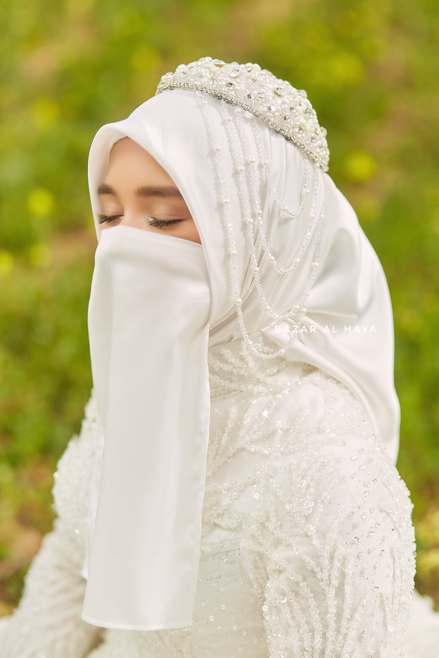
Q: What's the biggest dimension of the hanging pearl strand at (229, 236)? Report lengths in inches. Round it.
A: 11 inches.
